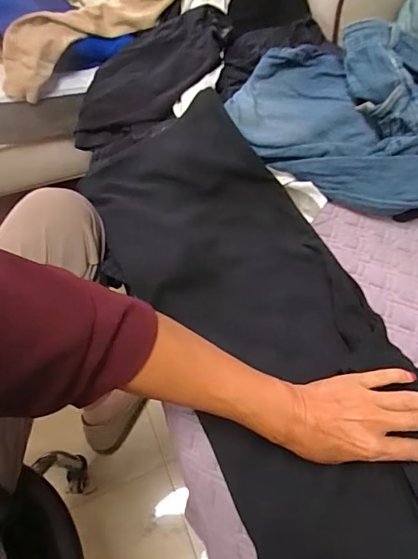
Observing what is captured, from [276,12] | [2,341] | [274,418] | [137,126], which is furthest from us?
[276,12]

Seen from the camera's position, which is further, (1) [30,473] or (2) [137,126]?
(2) [137,126]

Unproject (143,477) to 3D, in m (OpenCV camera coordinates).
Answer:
(-0.122, 0.365, 0.856)

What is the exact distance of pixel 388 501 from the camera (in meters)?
0.46

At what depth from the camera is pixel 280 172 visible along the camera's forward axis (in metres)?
0.61

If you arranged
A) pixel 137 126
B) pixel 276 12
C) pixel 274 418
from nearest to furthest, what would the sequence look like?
pixel 274 418 < pixel 137 126 < pixel 276 12

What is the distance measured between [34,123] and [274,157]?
0.46 meters

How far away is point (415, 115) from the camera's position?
0.52 meters

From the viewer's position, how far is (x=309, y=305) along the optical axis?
0.54 m

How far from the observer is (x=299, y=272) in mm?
564

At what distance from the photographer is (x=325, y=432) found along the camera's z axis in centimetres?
41.8

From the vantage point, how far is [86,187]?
0.64m

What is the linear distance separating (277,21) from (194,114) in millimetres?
335

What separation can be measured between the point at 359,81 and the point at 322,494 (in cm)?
50.6

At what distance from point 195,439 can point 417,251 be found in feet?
1.24

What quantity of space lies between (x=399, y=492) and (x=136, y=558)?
0.53 metres

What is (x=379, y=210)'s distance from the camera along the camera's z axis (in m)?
0.59

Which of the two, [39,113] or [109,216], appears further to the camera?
[39,113]

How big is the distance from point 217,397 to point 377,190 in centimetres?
35.5

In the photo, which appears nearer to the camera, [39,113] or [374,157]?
[374,157]

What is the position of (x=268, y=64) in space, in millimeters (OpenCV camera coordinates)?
(88, -318, 615)

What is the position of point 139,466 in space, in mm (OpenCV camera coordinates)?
(-132, 349, 863)

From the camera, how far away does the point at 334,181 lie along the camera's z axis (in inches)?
23.28
